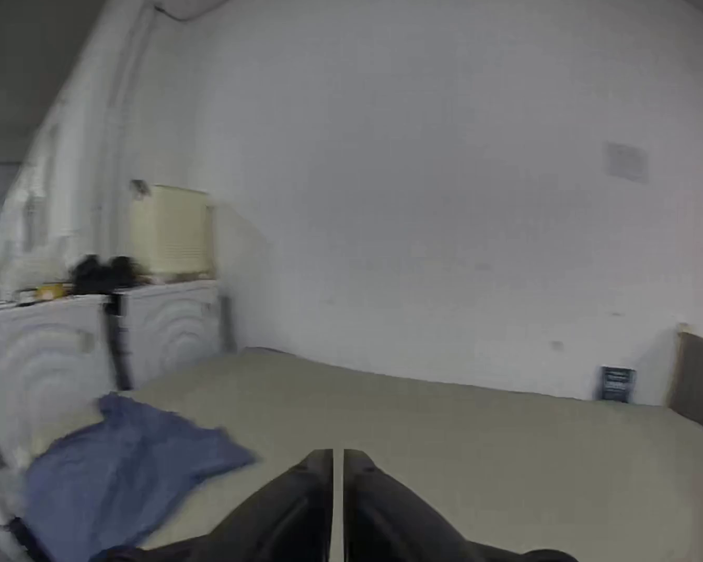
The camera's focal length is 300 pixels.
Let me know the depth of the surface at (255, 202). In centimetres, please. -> 147.8 cm.
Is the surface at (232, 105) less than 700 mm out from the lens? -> No.
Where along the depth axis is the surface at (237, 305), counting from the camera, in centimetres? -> It's 156.4 cm away.
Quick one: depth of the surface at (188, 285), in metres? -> Depth: 1.258 m.
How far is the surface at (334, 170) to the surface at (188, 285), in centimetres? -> My estimate is 85.5 cm.
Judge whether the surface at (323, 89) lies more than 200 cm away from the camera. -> No.
